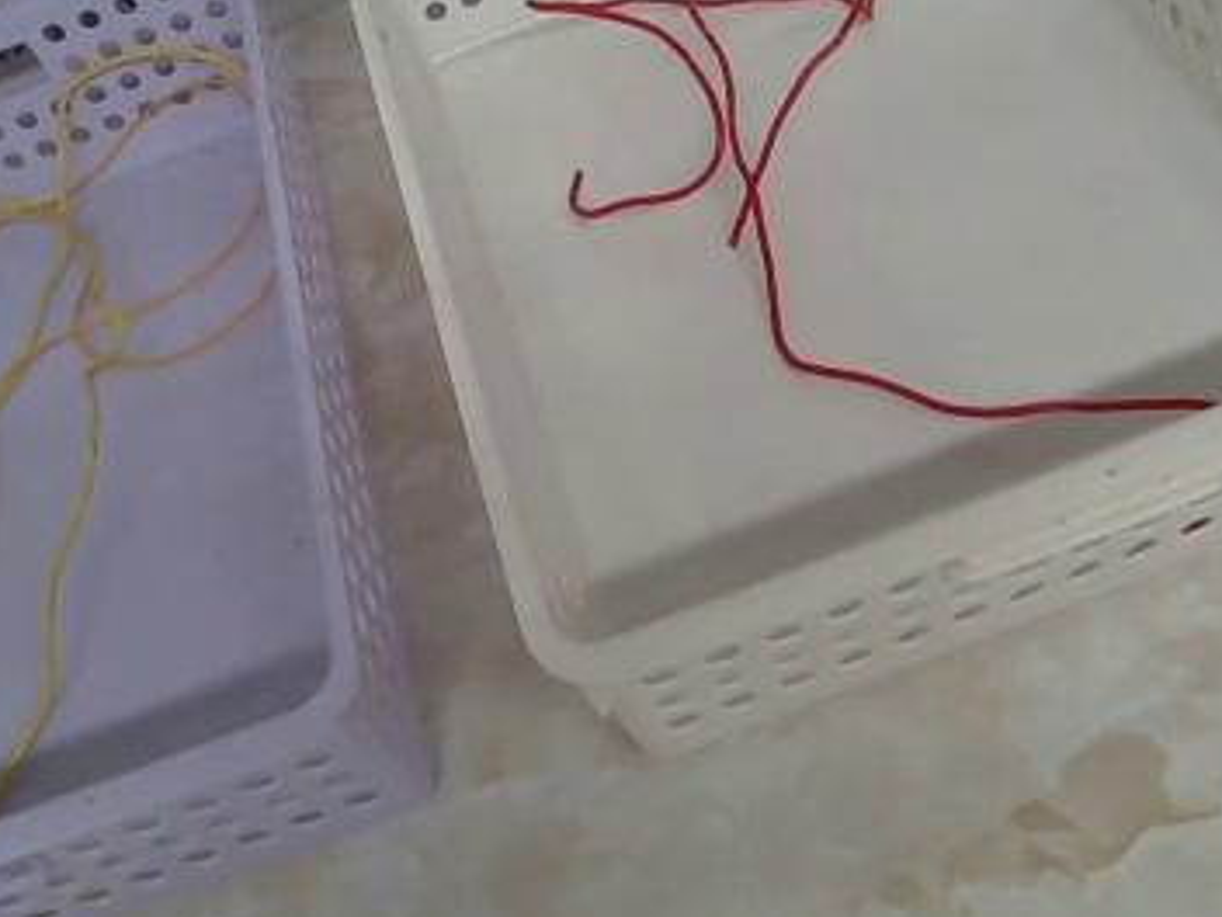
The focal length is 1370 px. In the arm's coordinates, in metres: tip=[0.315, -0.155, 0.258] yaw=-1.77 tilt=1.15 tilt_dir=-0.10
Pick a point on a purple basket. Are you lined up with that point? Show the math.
Purple basket: pixel (147, 824)
Spot straight below the gripper: below the image
Offset right in the image ≈ -0.149 m
Offset up in the image ≈ 0.085 m
Image right, in the arm's axes = (cos(yaw), sin(yaw)) = (cos(-1.77), sin(-1.77)) = (-0.198, -0.980)
Image up, in the arm's axes = (-sin(yaw), cos(yaw)) = (0.980, -0.198)
Move = offset right × image right + offset up × image up = -0.149 × (-0.198, -0.980) + 0.085 × (0.980, -0.198) = (0.113, 0.129) m
New position = tip + move = (0.315, -0.155) + (0.113, 0.129) = (0.428, -0.026) m
Distance to move = √(0.113² + 0.129²) = 0.171 m
Lined up (within 0.02 m)? 0.171 ≥ 0.02, so no
